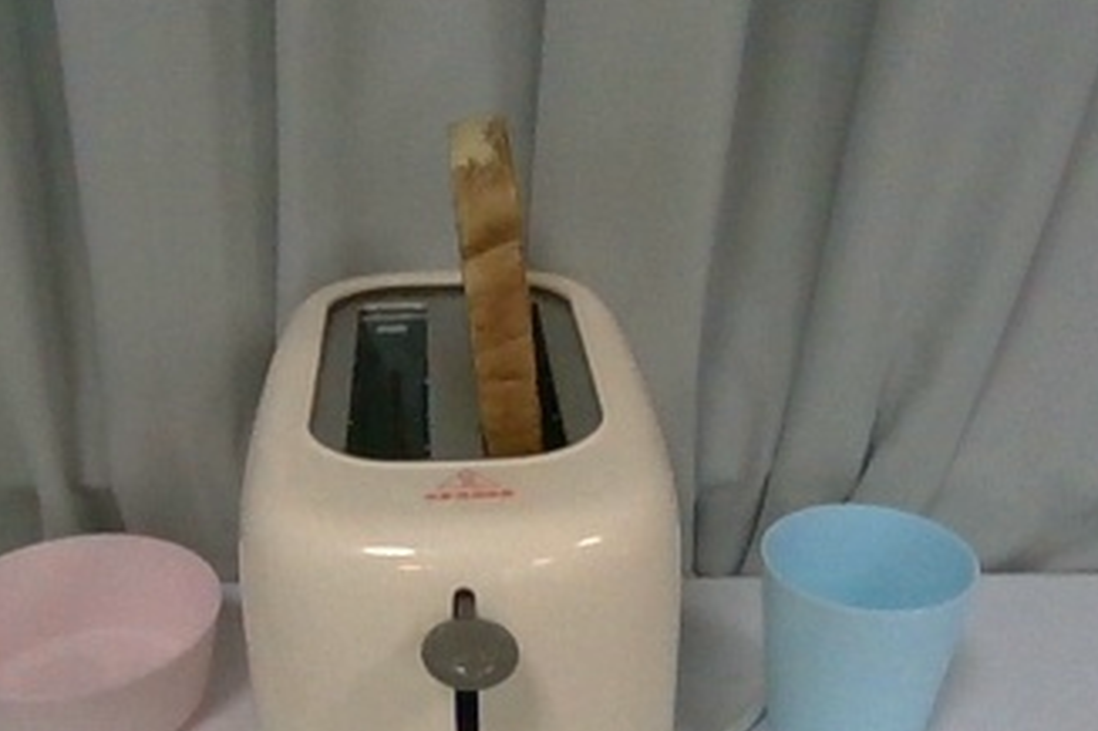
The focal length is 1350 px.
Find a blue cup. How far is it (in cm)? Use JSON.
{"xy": [867, 581], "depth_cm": 51.2}
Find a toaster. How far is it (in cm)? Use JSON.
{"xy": [456, 608], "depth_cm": 34.5}
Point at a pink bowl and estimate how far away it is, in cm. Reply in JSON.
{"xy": [72, 641], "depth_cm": 57.6}
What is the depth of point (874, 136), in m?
0.482
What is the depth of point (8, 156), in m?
0.489
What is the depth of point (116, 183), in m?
0.493
